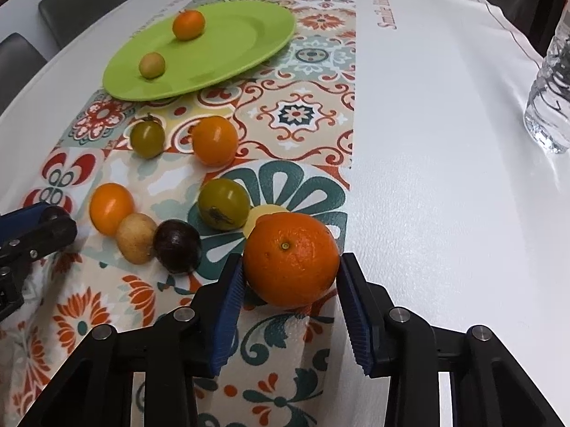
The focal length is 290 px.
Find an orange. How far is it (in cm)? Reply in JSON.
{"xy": [291, 254], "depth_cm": 10.5}
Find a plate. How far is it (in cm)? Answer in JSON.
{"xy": [244, 32], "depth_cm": 29.2}
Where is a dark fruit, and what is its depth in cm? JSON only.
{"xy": [177, 243], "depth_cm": 13.2}
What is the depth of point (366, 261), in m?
0.142
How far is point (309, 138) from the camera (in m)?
0.195
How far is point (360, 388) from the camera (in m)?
0.105
